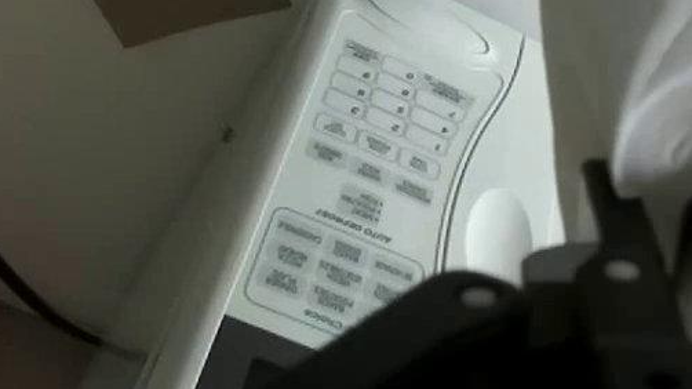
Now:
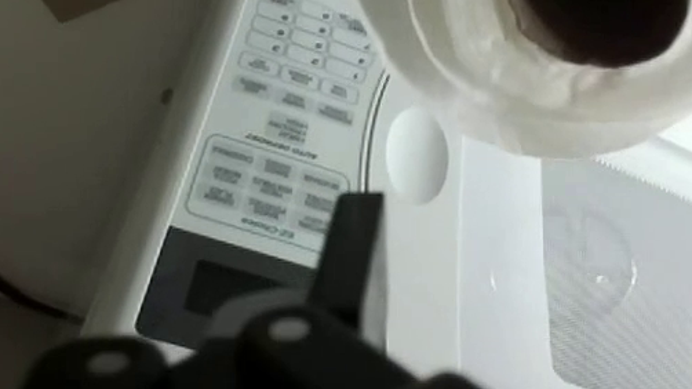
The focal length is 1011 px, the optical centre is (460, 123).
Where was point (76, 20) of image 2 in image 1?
[140, 46]
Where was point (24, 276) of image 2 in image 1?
[61, 298]
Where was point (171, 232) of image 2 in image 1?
[226, 322]
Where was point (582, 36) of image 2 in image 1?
moved
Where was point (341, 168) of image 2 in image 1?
[415, 256]
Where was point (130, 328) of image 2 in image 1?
out of view
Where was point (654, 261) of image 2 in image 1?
out of view
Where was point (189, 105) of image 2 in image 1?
[256, 169]
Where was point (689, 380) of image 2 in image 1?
out of view
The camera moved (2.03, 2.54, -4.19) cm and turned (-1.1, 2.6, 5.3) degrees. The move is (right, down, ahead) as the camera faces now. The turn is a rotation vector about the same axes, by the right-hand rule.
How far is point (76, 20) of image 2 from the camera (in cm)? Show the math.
In image 1: (140, 46)
Lens distortion: small
Without the rotation = (140, 46) rotated by (1.1, -2.6, -5.3) degrees = (82, 58)
Parallax in y = 58 - 20 = 38 px
Pixels from centre = 58 - 123 = -65 px
Depth = (focal length · move down - pixels from centre · move ahead) / parallax = (1011 · 2.54 - (-65) · (-4.19)) / 38 = (2567.94 - 272.35) / 38 = 2295.59 / 38 = 60.4 cm
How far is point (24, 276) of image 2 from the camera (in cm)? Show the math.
In image 1: (61, 298)
Lens distortion: small
Without the rotation = (61, 298) rotated by (1.1, -2.6, -5.3) degrees = (26, 320)
Parallax in y = 320 - 276 = 44 px
Pixels from centre = 320 - 123 = 197 px
Depth = (focal length · move down - pixels from centre · move ahead) / parallax = (1011 · 2.54 - 197 · (-4.19)) / 44 = (2567.94 - (-825.43)) / 44 = 3393.37 / 44 = 77.1 cm
